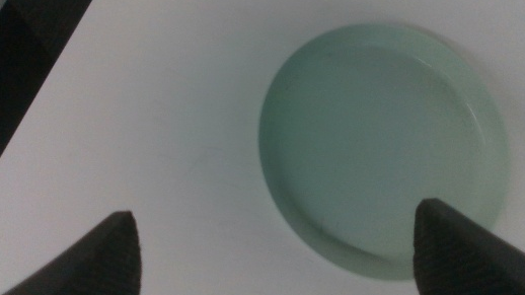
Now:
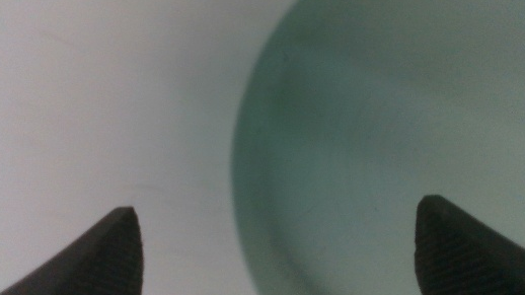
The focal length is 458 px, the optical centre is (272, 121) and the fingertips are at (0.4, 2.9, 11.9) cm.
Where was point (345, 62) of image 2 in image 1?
[321, 90]
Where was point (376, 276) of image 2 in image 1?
[339, 208]
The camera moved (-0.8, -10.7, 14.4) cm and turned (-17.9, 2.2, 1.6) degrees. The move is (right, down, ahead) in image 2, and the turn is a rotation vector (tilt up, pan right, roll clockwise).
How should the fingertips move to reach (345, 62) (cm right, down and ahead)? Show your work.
Match in image 1: (321, 90)
Lens distortion: small
Corrected for the turn = (321, 90) rotated by (17.9, -2.2, -1.6) degrees = (303, -63)
Parallax in y = -63 − 62 = -125 px
Pixels from centre = -63 − 121 = -184 px
Depth = (focal length × move down − pixels from centre × move ahead) ÷ parallax = (458 × (-10.7) − (-184) × 14.4) ÷ (-125) = (-4900.6 − (-2649.6)) ÷ (-125) = -2251 ÷ (-125) = 18.0 cm
Right of the camera = (x − centre x) × depth ÷ focal length = (345 − 272) × 18.0 ÷ 458 = 2.9 cm
Down from the camera = (y − centre y) × depth ÷ focal length = (62 − 121) × 18.0 ÷ 458 = -2.3 cm
From the fingertips = (right, down, depth) − fingertips = (2.9, -2.3, 18.0) − (0.4, 2.9, 11.9) = (2.5, -5.2, 6.1) cm
If I closed now, would that point be between the fingertips? no
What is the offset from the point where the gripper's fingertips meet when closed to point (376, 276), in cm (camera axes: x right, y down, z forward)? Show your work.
Match in image 1: (339, 208)
Lens distortion: small
Corrected for the turn = (339, 208) rotated by (17.9, -2.2, -1.6) degrees = (321, 62)
Parallax in y = 62 − 276 = -214 px
Pixels from centre = 62 − 121 = -59 px
Depth = (focal length × move down − pixels from centre × move ahead) ÷ parallax = (458 × (-10.7) − (-59) × 14.4) ÷ (-214) = (-4900.6 − (-849.6)) ÷ (-214) = -4051 ÷ (-214) = 18.9 cm
Right of the camera = (x − centre x) × depth ÷ focal length = (376 − 272) × 18.9 ÷ 458 = 4.3 cm
Down from the camera = (y − centre y) × depth ÷ focal length = (276 − 121) × 18.9 ÷ 458 = 6.4 cm
From the fingertips = (right, down, depth) − fingertips = (4.3, 6.4, 18.9) − (0.4, 2.9, 11.9) = (3.9, 3.5, 7.0) cm
If I closed now, would that point be between the fingertips? no
